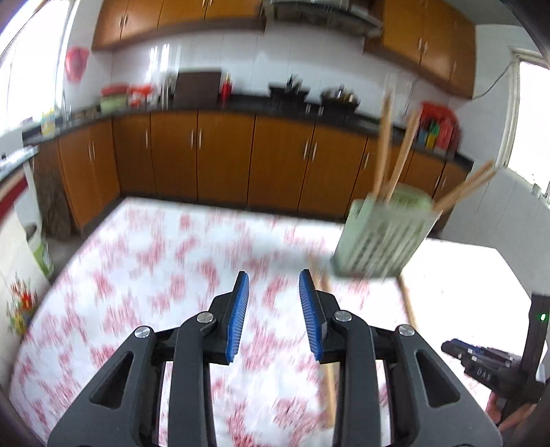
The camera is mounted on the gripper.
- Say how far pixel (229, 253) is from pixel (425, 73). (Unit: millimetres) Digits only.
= 2177
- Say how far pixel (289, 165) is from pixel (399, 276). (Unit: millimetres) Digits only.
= 1197
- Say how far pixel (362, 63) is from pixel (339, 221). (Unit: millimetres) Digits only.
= 1496
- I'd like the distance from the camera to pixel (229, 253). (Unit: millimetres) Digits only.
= 333
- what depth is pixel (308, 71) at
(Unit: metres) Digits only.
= 1.49
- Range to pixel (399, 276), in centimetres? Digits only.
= 33
